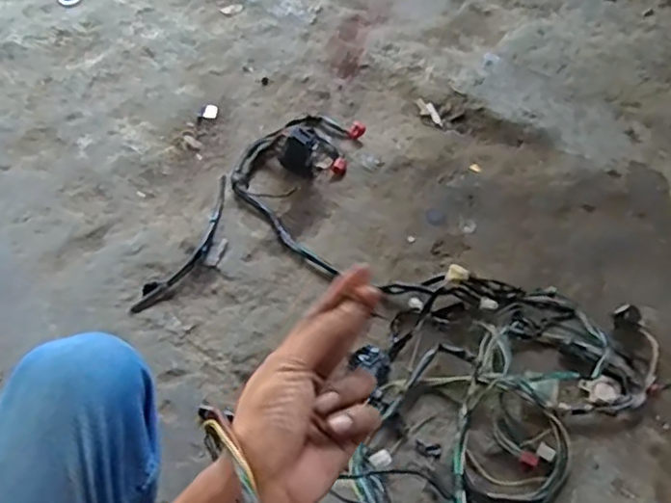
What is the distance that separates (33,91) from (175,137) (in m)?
0.303

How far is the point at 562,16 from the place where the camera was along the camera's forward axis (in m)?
1.354

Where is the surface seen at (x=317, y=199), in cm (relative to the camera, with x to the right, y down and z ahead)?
(-3.0, -8.6, 107.6)

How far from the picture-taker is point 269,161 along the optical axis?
44.15 inches

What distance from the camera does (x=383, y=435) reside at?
2.741 ft

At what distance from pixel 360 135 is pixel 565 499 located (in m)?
0.671

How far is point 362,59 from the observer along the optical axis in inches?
50.00

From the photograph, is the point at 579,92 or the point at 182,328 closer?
the point at 182,328

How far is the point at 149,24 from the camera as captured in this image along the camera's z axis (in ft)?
4.361

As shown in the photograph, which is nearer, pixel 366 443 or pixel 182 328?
pixel 366 443

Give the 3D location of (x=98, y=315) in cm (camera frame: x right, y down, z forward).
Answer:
(-33.7, 9.1, 92.3)

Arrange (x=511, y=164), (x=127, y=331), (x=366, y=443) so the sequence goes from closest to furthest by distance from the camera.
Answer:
(x=366, y=443), (x=127, y=331), (x=511, y=164)

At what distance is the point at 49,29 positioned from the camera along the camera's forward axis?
1312 mm

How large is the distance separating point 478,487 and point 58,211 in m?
0.759

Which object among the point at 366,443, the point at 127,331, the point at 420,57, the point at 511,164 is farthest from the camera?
the point at 420,57

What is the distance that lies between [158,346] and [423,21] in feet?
2.925

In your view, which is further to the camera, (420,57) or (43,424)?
(420,57)

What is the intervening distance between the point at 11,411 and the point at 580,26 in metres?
1.272

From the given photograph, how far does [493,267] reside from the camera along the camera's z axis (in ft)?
3.269

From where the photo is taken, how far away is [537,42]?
50.40 inches

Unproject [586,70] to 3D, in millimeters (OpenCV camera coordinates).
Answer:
(477, -343, 1232)

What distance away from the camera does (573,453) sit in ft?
2.681

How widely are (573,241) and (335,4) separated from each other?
729 mm
